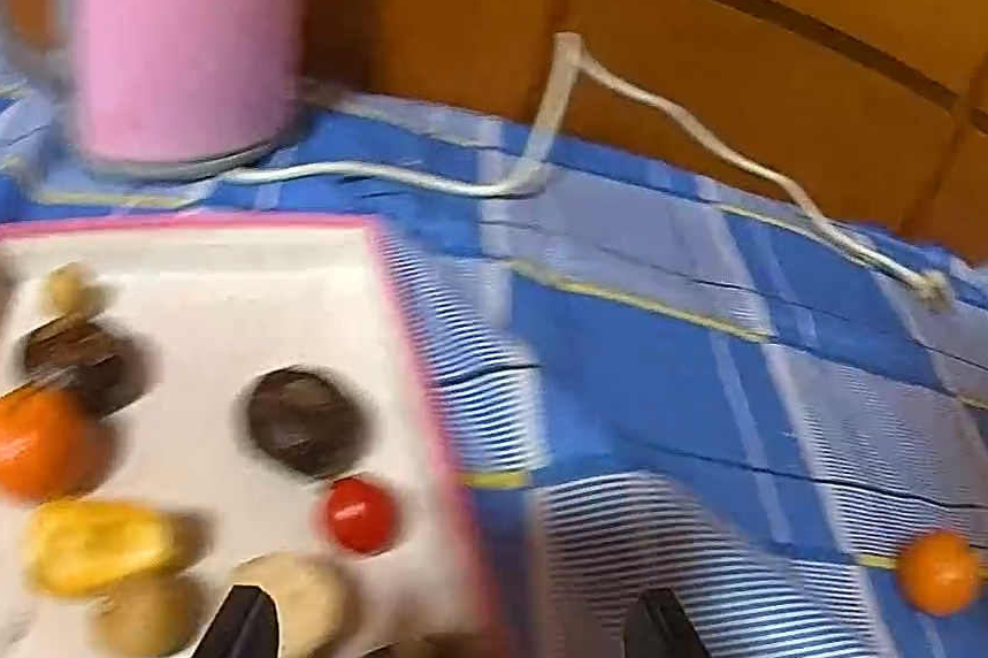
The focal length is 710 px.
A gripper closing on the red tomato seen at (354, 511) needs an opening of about 0.9 inches.
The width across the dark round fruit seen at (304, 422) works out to 1.7 inches.
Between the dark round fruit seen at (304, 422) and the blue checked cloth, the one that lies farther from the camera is the blue checked cloth.
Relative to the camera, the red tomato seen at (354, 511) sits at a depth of 8.4 inches.
